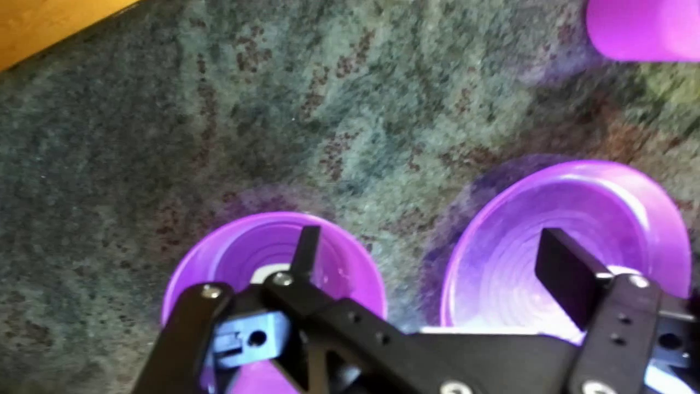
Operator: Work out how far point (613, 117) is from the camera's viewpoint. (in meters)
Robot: 0.277 m.
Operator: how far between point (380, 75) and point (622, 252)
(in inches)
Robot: 8.7 in.
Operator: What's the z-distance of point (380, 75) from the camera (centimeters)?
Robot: 24.7 cm.
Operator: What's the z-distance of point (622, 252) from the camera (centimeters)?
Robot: 29.5 cm.
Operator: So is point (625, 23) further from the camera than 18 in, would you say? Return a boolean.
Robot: False
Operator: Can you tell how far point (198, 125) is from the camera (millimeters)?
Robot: 237 mm.
